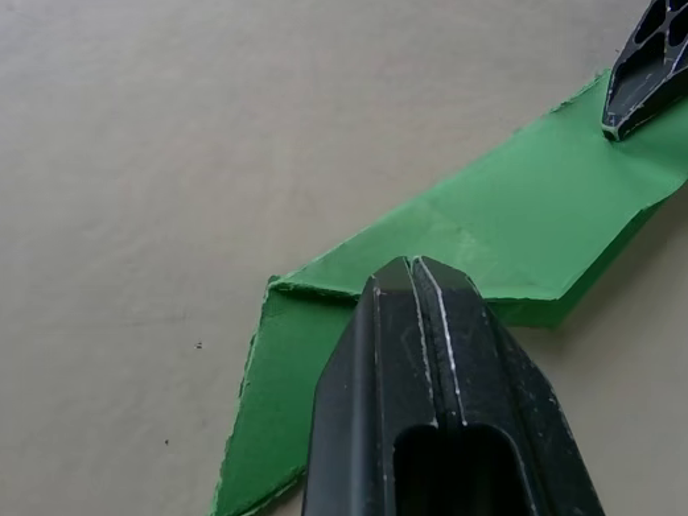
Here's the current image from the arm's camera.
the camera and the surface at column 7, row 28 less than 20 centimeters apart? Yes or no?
yes

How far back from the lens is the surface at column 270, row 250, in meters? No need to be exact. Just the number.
0.11

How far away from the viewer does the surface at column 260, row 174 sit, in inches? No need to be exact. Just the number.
5

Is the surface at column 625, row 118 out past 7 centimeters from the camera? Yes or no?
yes

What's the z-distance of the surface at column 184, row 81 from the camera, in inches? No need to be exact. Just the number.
5

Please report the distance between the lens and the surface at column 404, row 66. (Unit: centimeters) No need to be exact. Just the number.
14

